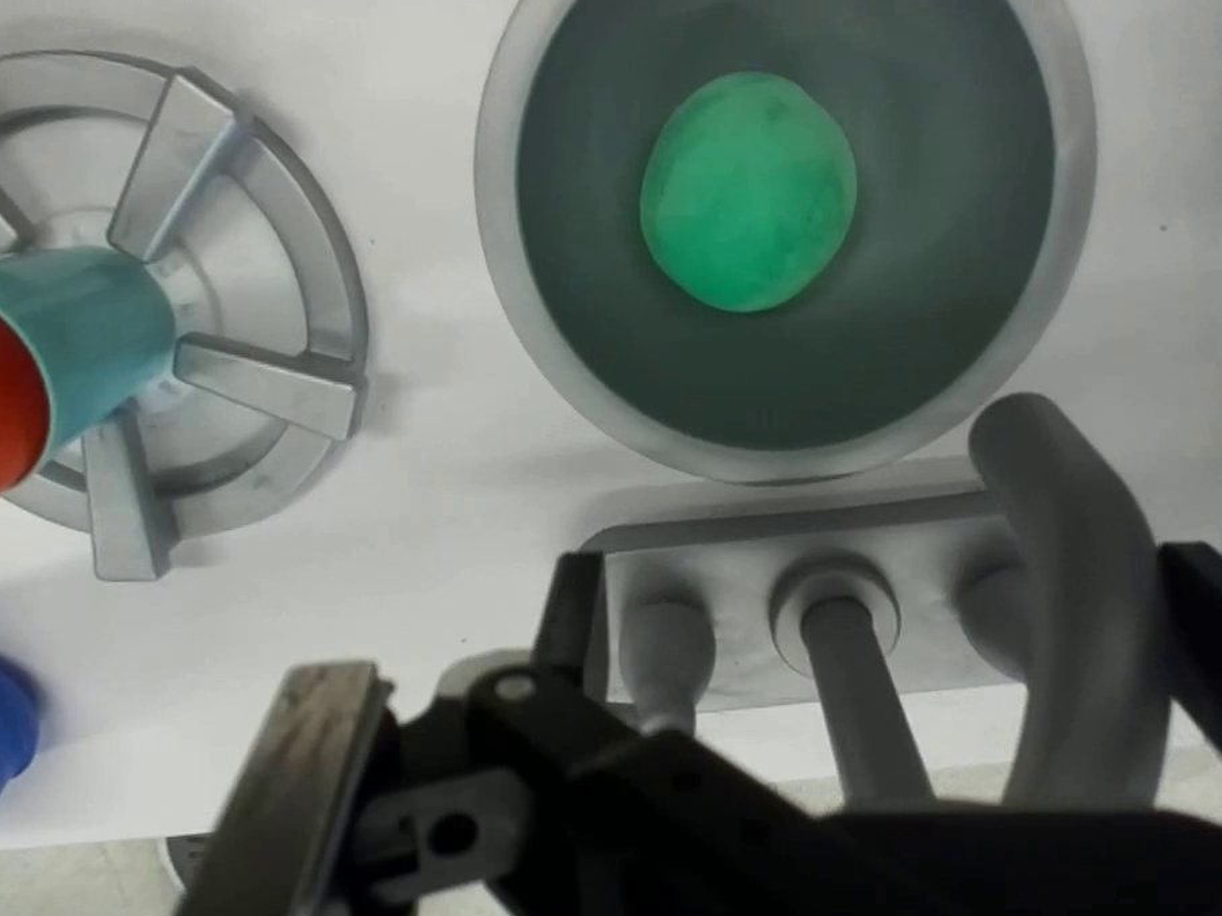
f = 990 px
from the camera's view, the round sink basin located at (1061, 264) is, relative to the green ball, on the right.
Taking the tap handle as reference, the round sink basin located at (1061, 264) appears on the right side in the photo.
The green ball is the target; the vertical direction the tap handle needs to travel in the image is up.
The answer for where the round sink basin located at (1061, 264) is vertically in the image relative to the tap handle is up.
